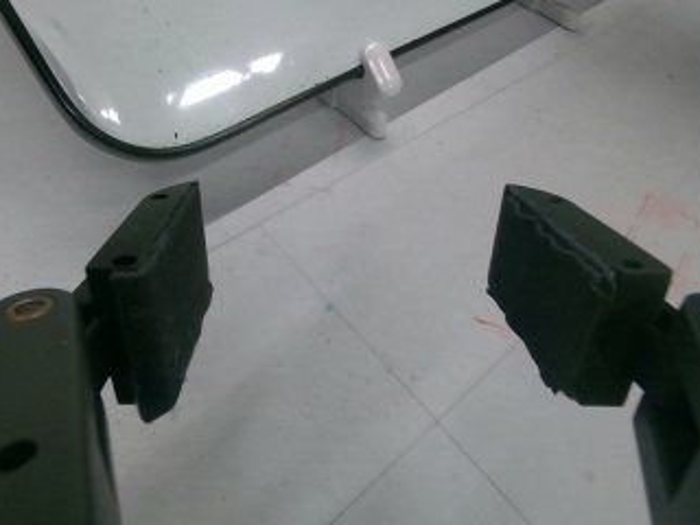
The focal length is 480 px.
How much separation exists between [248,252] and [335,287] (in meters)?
0.03

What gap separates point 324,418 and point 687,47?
0.33 metres

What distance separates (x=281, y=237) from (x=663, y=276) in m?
0.12

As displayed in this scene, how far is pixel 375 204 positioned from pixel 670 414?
0.14m

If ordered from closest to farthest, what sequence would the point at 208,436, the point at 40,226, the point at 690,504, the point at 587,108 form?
the point at 690,504 < the point at 208,436 < the point at 40,226 < the point at 587,108

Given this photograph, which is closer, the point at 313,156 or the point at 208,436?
the point at 208,436

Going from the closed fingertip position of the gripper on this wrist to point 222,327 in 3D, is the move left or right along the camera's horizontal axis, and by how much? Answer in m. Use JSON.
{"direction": "left", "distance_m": 0.040}

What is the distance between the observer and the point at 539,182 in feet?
0.71

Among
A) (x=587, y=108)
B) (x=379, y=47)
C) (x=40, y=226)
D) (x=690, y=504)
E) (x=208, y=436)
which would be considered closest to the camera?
(x=690, y=504)

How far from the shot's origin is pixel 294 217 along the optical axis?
7.18 inches

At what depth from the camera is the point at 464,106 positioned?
23.9 cm

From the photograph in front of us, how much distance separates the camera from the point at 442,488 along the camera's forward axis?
0.14m

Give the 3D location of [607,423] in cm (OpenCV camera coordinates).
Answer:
(8.2, 5.2, 15.7)

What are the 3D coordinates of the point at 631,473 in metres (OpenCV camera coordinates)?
(0.085, 0.064, 0.149)

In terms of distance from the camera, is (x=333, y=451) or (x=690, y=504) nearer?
(x=690, y=504)

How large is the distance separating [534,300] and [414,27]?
15.4cm

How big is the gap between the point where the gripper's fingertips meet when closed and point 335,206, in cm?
8.3

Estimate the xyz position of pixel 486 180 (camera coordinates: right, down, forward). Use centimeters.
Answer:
(5.9, -3.6, 21.2)

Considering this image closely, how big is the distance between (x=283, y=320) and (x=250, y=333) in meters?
0.01

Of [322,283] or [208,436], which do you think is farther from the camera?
[322,283]

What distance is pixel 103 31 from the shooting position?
13.7 centimetres

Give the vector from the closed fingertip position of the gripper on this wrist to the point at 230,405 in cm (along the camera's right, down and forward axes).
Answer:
(-3.4, 4.7, 3.1)

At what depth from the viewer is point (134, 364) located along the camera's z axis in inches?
3.10

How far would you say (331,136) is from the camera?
0.21 metres

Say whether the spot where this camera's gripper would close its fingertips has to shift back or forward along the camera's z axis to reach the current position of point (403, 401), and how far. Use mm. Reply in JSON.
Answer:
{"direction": "forward", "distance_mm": 41}

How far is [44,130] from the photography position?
18.6 centimetres

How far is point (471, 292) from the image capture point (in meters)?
0.18
